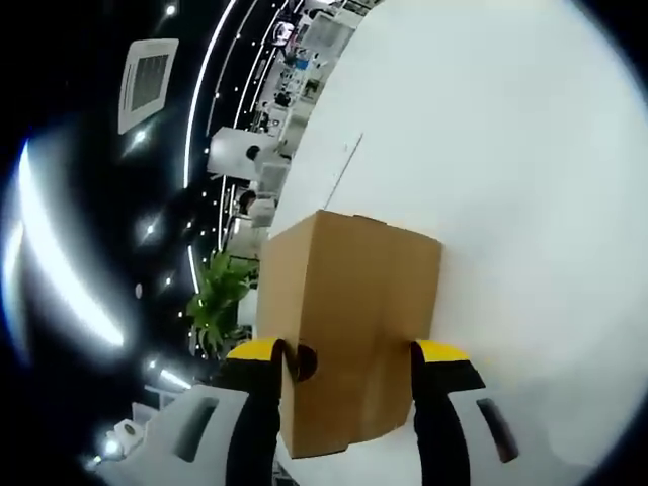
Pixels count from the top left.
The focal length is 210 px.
Would you say the spot at (219, 109) is behind the box at pixel (350, 334), depth-wise, from the camera's view? -> yes
Would you say the spot at (168, 328) is behind the spot at (284, 373), depth-wise, from the camera's view? -> yes
Would you say the spot at (334, 95) is behind the spot at (341, 284), depth-wise, from the camera's view? -> yes
Would you say the spot at (429, 338) is behind the spot at (352, 417), depth-wise, from the camera's view? -> yes
